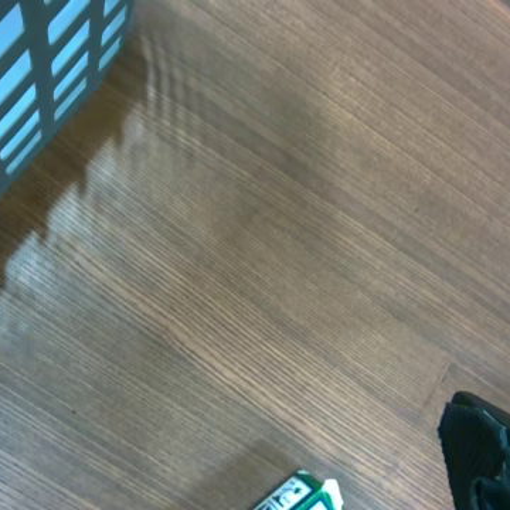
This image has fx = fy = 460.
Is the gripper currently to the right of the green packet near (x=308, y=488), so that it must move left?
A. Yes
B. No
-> B. No
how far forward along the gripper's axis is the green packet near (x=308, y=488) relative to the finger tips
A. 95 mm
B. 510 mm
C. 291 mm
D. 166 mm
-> A. 95 mm
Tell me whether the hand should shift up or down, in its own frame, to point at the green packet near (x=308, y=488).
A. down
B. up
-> A. down
